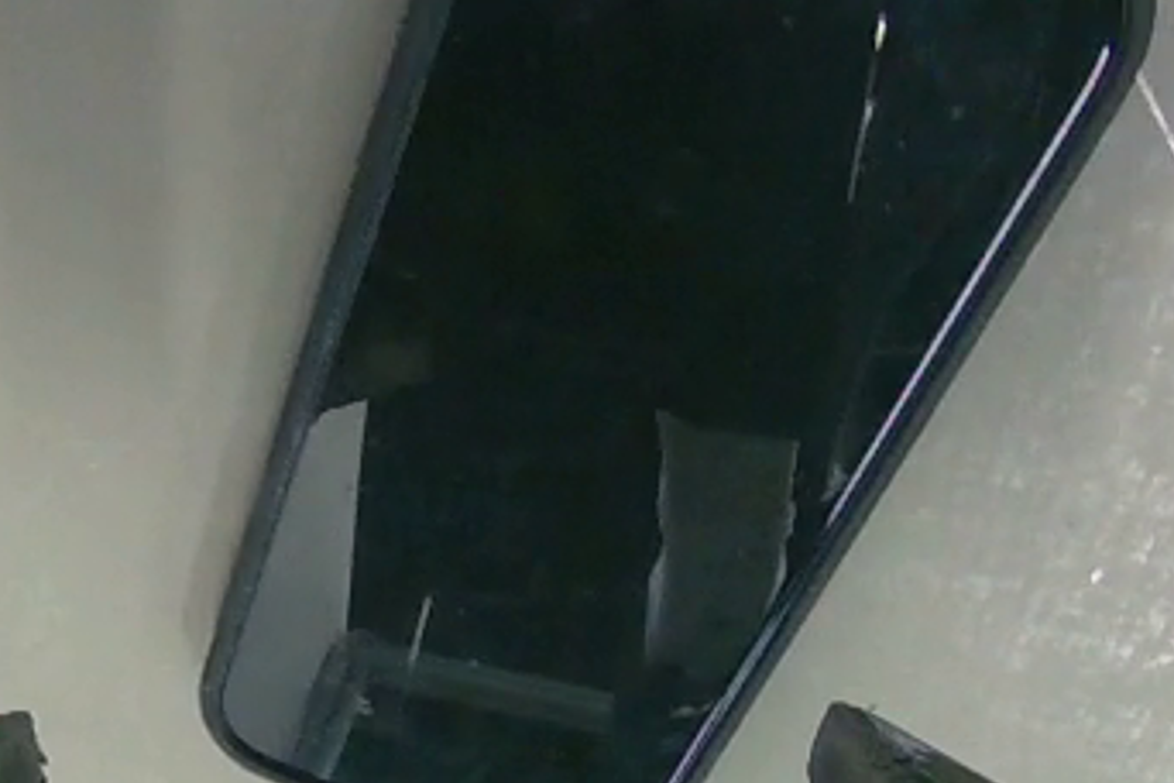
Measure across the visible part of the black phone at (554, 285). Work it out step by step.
Actual span ≈ 7.5 cm
Edges: (347, 203), (918, 431)
Span in the image = √((918 - 347)² + (431 - 203)²) = 615 px
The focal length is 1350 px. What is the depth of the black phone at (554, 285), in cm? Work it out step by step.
Depth = focal length · actual span / span in the image = 1350 · 7.5 / 615 = 16.5 cm
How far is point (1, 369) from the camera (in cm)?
19.7
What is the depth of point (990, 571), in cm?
18.3
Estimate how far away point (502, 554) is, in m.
0.185
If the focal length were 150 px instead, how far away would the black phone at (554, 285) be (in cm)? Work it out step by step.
Depth = focal length · actual span / span in the image = 150 · 7.5 / 615 = 1.8 cm
